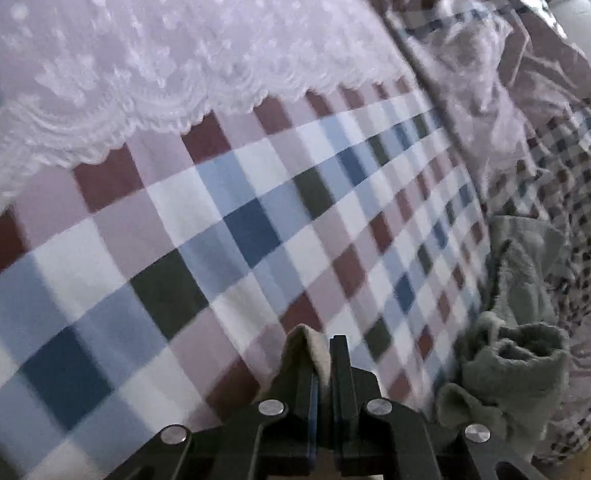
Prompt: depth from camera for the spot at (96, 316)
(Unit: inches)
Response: Around 3.2 inches.

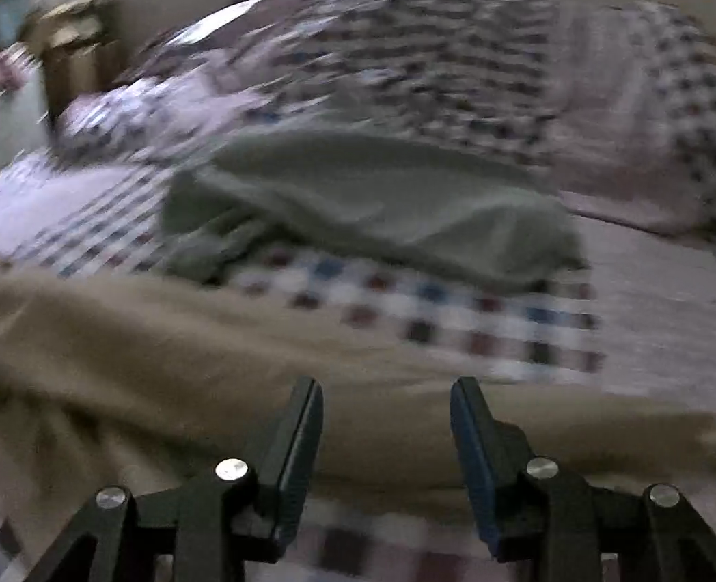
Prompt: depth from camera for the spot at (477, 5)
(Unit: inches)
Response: Around 28.8 inches.

